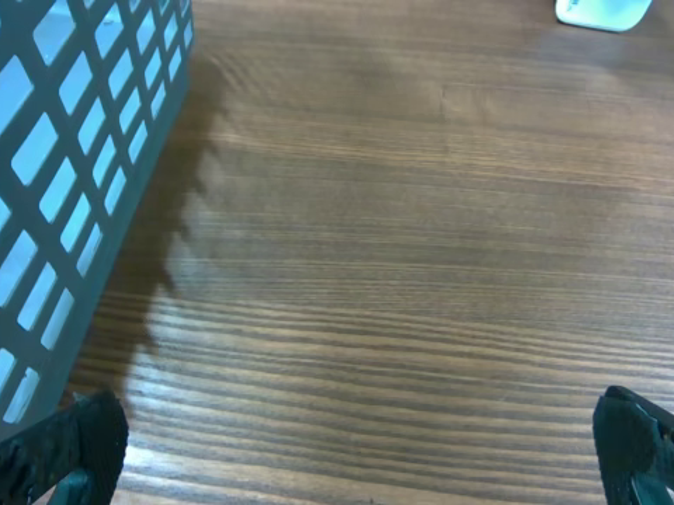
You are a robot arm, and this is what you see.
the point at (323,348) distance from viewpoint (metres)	0.257
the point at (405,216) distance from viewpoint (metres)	0.309
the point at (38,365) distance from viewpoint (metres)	0.192
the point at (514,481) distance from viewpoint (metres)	0.224
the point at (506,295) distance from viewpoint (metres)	0.280
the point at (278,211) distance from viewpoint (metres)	0.305
